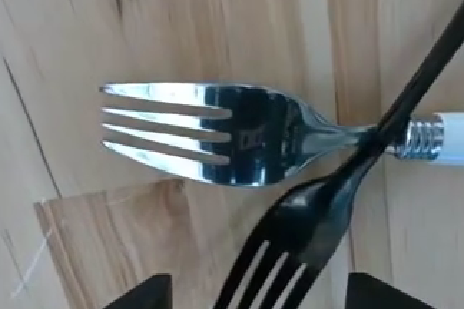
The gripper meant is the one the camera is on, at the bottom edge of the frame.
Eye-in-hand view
Q: Quick one: depth of the fork at (295, 238)? Round it. Use a full sentence.
A: By my estimate, the fork at (295, 238) is 5 inches from the camera.
Q: Is the gripper's aim off the fork at (295, 238) by no more than 1.1 inches? Reply YES or NO.
A: YES.
